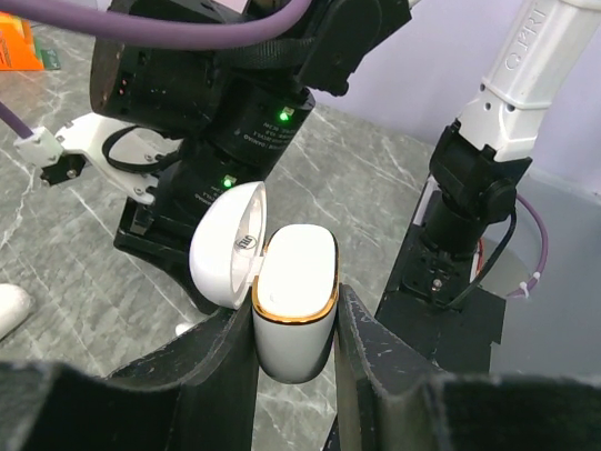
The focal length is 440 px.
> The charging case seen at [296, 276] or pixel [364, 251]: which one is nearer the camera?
The nearer one is the charging case seen at [296, 276].
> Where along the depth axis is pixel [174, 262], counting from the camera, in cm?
That's 31.5 centimetres.
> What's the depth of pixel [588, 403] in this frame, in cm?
Approximately 3.1 centimetres.
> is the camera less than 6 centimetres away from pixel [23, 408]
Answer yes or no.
Yes.
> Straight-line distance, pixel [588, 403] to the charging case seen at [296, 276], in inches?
Just about 3.6 inches.
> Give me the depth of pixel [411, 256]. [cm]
It's roughly 48.0 centimetres from the lens.
